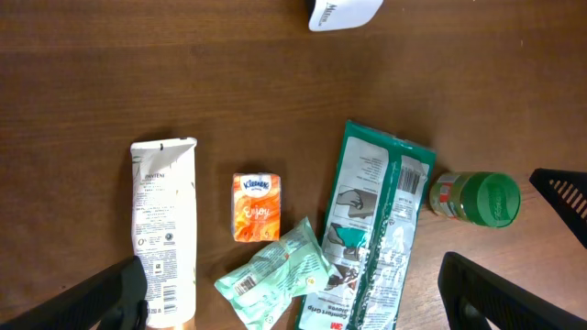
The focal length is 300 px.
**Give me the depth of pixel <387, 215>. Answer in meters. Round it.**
About 0.38 meters from the camera.

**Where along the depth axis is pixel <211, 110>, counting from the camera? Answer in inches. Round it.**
Looks like 14 inches.

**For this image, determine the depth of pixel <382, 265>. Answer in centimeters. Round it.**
38 centimeters or so.

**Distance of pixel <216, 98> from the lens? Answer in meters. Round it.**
It's 0.35 meters away.

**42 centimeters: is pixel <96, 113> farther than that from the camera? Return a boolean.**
false

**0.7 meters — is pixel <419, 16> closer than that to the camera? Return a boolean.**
true

